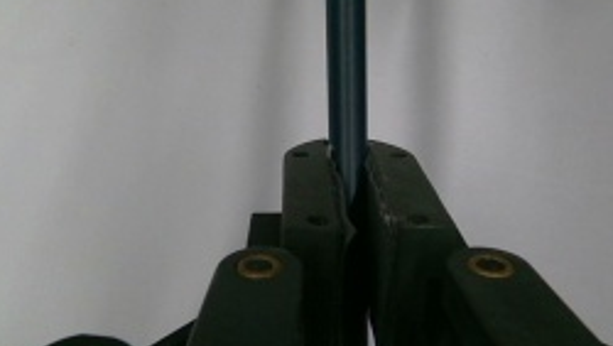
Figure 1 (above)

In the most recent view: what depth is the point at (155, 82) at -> 16.2 cm
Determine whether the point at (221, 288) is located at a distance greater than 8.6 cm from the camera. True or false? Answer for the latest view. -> false
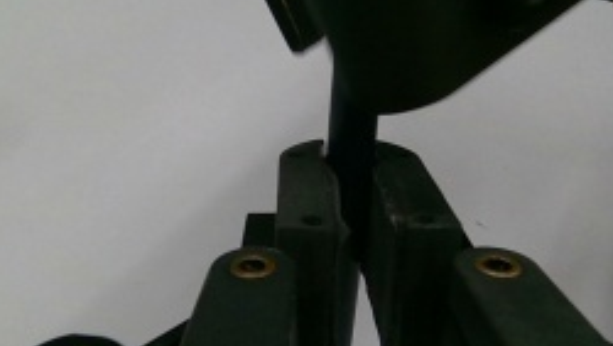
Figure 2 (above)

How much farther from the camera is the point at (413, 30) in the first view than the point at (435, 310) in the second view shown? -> 8.3 cm
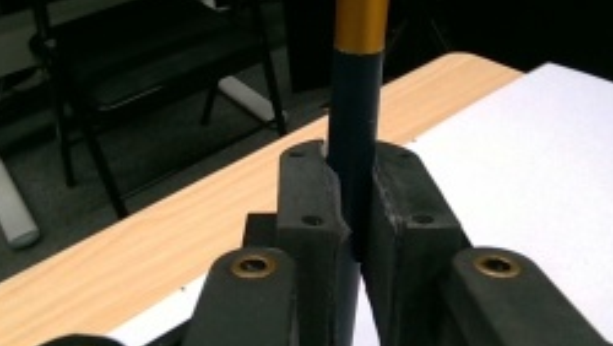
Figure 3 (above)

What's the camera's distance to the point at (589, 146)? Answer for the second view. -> 27.2 cm
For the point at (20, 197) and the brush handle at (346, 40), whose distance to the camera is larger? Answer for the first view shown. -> the point at (20, 197)
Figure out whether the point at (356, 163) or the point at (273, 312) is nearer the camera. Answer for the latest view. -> the point at (273, 312)
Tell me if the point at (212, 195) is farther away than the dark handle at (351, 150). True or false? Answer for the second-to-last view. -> true
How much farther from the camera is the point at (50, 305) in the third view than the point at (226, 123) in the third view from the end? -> 17.0 cm
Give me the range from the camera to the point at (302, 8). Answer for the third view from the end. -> 17.1 cm
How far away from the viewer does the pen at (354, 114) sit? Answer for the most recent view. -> 9.4 cm
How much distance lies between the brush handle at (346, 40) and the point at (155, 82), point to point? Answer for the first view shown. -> 8.7 cm
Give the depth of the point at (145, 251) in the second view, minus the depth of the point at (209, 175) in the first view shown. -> 4.5 cm
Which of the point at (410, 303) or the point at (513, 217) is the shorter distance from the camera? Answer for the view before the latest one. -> the point at (410, 303)
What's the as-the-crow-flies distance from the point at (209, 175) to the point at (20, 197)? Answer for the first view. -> 5.4 cm
